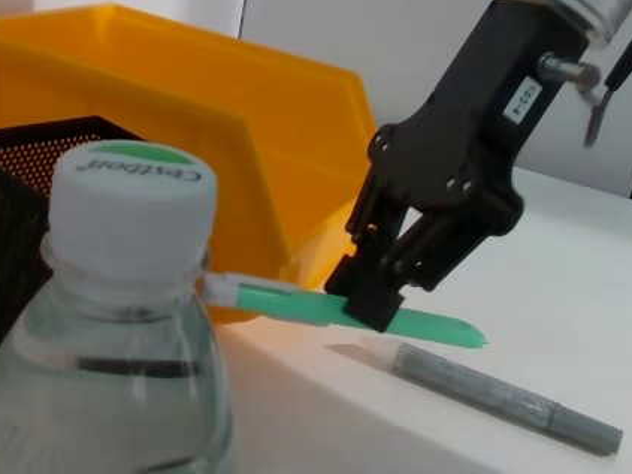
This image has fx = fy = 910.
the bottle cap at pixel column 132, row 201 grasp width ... 3.1 cm
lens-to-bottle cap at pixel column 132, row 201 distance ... 16.5 cm
